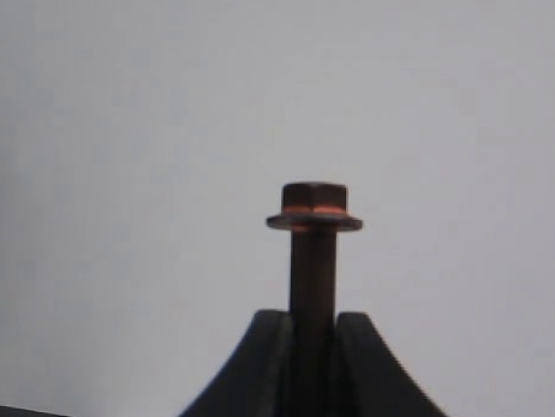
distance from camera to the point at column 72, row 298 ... 0.90 m
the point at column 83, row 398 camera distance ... 0.85 m
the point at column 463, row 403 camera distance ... 0.64 m
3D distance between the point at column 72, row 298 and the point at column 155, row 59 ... 0.37 m
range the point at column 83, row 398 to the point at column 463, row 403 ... 0.52 m
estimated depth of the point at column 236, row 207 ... 0.82 m
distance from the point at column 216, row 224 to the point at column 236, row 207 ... 0.04 m
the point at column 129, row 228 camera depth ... 0.87 m
